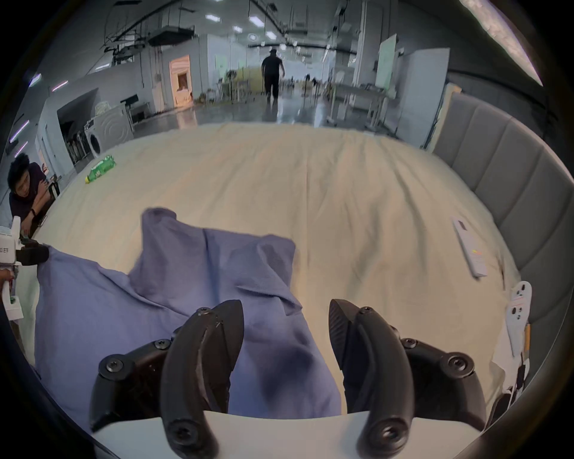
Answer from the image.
Prompt: Say which is nearer to the lens: the surface at (x=213, y=343) or the surface at (x=189, y=121). Answer in JSON.
Response: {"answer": "surface at (x=213, y=343)"}

Prompt: Which is the more faraway one, the surface at (x=372, y=148) or the surface at (x=163, y=113)? Answer in JSON.
Response: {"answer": "surface at (x=163, y=113)"}

Prompt: From this vantage point, how far off is the surface at (x=385, y=329) in mm? Answer in JSON.
Response: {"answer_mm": 63}

Prompt: The surface at (x=267, y=171) or the surface at (x=312, y=93), farther from camera? Answer in JSON.
Response: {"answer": "surface at (x=312, y=93)"}

Prompt: Please compute the straight-line distance between the surface at (x=267, y=171) and the surface at (x=312, y=93). [mm] Answer in JSON.
Response: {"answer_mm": 6188}

Prompt: I need the actual distance from the surface at (x=372, y=148) to the surface at (x=213, y=343), not the on-screen one. [mm] Answer in JSON.
Response: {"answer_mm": 570}

